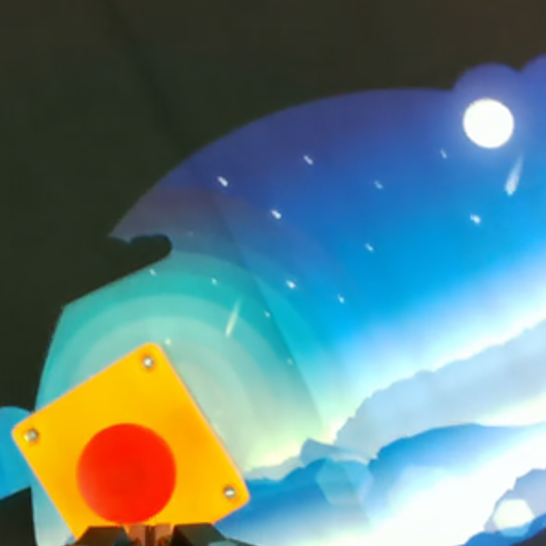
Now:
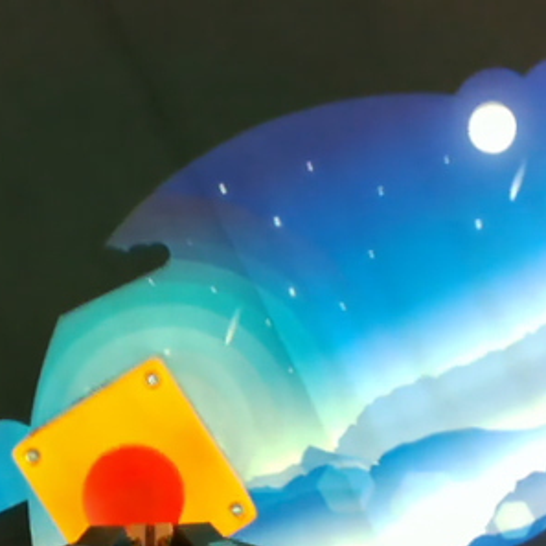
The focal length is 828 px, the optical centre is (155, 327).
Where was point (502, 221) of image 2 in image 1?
[499, 216]
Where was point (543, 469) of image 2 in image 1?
[542, 467]
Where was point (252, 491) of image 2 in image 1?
[250, 481]
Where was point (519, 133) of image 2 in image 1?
[516, 129]
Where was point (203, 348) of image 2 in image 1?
[203, 338]
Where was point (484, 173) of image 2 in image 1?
[481, 168]
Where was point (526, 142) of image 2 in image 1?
[523, 138]
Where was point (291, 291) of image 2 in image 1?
[290, 283]
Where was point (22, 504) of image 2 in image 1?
[27, 490]
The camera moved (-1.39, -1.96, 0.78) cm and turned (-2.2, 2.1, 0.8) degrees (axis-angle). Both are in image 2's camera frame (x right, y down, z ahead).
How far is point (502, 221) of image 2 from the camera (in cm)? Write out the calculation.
Match in image 1: (499, 216)
Lens distortion: small
Without the rotation = (499, 216) rotated by (2.2, -2.1, -0.8) degrees = (464, 181)
Shift in y = 181 - 221 = -40 px
Pixels from centre = 181 - 327 = -146 px
Depth = (focal length * move down - pixels from centre * move ahead) / shift = (828 * (-1.96) - (-146) * 0.78) / (-40) = (-1622.88 - (-113.88)) / (-40) = -1509 / (-40) = 37.7 cm
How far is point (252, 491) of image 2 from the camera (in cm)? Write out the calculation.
Match in image 1: (250, 481)
Lens distortion: small
Without the rotation = (250, 481) rotated by (2.2, -2.1, -0.8) degrees = (221, 447)
Shift in y = 447 - 491 = -44 px
Pixels from centre = 447 - 327 = 120 px
Depth = (focal length * move down - pixels from centre * move ahead) / shift = (828 * (-1.96) - 120 * 0.78) / (-44) = (-1622.88 - 93.6) / (-44) = -1716.48 / (-44) = 39.0 cm
